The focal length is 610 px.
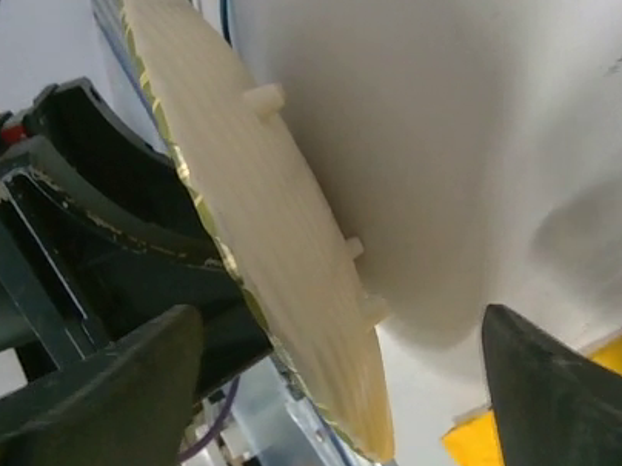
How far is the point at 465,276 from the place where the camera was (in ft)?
0.618

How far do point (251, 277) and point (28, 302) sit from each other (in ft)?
0.341

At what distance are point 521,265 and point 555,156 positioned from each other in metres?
0.038

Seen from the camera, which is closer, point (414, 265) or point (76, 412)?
point (76, 412)

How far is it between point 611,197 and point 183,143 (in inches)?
3.62

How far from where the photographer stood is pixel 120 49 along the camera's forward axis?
0.530 meters

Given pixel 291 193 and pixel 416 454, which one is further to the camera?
pixel 416 454

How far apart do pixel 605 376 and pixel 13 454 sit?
8.5cm

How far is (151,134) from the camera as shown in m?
0.554

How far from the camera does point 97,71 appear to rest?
0.645 m

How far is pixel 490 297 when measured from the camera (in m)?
0.180

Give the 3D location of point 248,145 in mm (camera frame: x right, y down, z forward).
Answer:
(-15, -22, 154)

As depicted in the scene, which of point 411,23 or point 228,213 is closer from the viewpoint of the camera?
point 228,213

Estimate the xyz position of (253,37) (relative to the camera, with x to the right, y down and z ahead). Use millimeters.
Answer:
(-25, -85, 263)

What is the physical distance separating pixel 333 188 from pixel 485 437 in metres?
0.114

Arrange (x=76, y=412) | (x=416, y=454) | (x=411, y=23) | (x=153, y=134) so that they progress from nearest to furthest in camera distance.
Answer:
(x=76, y=412)
(x=411, y=23)
(x=416, y=454)
(x=153, y=134)

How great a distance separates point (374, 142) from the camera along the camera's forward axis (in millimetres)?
205

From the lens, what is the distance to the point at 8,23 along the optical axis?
0.547 metres

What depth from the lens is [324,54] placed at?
0.212 m

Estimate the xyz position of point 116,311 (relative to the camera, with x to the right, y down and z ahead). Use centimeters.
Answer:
(-6.4, 2.6, 20.4)

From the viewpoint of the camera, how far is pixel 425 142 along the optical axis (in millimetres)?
177

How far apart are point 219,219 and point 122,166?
144 millimetres

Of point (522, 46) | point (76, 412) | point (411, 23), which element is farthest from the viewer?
point (411, 23)
